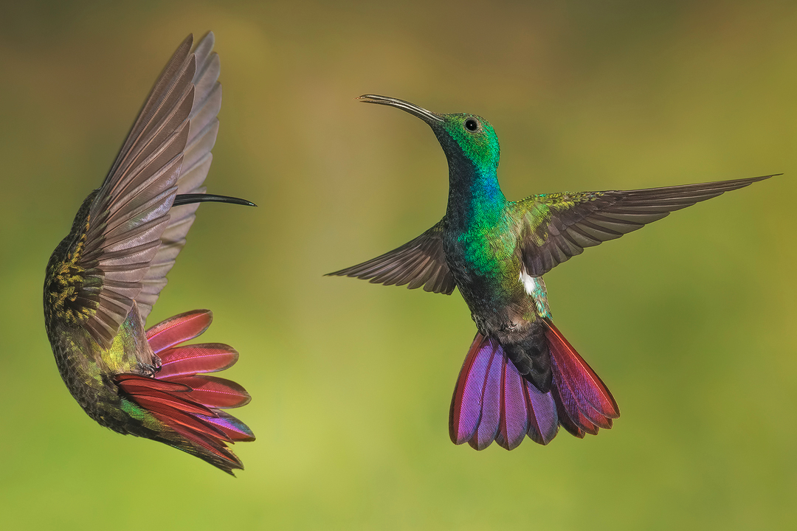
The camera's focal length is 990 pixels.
The distance of the hummingbird at x=514, y=285 from the brown hummingbird at x=136, y=278 is about 11 centimetres.
The range from the camera to the hummingbird at x=514, y=285 is 31 centimetres.
The range from the camera to the brown hummingbird at x=136, y=278 is 26 centimetres.
The estimated depth of pixel x=112, y=231 from the camera is 26 centimetres.
Straight-line distance, pixel x=145, y=355 to pixel x=532, y=224: 12 centimetres.
